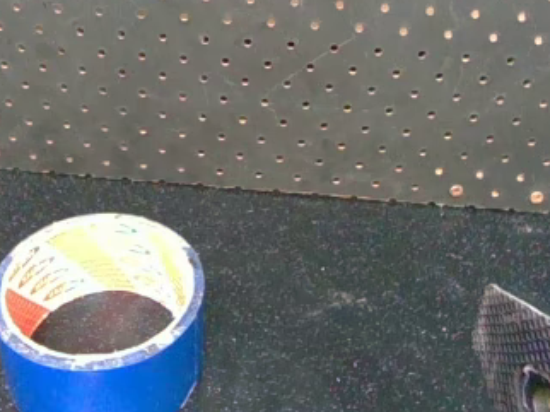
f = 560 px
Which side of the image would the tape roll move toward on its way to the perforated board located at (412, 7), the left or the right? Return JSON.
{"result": "right"}
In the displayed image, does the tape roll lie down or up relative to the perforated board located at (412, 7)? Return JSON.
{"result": "down"}
